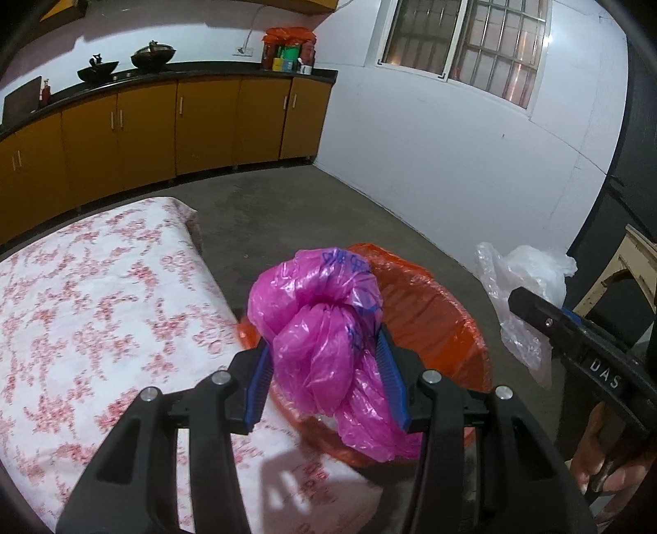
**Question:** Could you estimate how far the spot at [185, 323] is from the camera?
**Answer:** 8.7 inches

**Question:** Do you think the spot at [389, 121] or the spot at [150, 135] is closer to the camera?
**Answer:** the spot at [150, 135]

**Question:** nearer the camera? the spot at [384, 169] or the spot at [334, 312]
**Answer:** the spot at [334, 312]

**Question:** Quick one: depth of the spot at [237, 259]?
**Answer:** 40.8 inches

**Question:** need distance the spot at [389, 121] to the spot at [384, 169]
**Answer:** 13.3 inches

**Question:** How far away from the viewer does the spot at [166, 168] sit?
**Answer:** 50.7 inches

